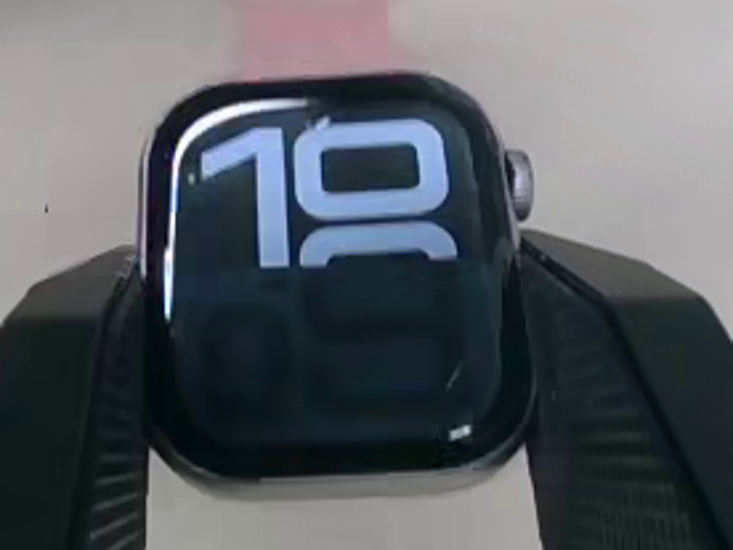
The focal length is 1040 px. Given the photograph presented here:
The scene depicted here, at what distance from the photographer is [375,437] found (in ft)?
0.294

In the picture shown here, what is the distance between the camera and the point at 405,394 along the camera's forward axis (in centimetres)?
9.1

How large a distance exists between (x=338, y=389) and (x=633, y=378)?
2.7 cm

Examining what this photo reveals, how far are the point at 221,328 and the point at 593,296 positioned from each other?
1.22 inches

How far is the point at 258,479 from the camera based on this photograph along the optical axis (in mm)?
90

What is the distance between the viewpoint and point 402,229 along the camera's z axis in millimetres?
95

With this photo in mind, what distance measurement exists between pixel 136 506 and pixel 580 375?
36mm

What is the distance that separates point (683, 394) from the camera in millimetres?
71

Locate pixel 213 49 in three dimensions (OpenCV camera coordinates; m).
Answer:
(-0.037, -0.055, 0.253)

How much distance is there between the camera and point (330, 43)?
0.841ft

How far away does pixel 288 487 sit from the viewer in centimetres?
9.0

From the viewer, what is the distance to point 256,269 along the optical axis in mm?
93

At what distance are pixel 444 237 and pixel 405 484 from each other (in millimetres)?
22

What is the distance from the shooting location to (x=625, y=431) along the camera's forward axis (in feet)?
0.241

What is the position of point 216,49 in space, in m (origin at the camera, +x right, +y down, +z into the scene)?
(-0.037, -0.055, 0.253)

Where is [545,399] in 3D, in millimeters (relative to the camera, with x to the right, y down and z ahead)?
(15, 10, 93)

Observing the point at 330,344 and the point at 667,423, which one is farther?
the point at 330,344

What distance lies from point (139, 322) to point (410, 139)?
0.099 feet

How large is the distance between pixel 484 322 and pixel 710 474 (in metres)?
0.029
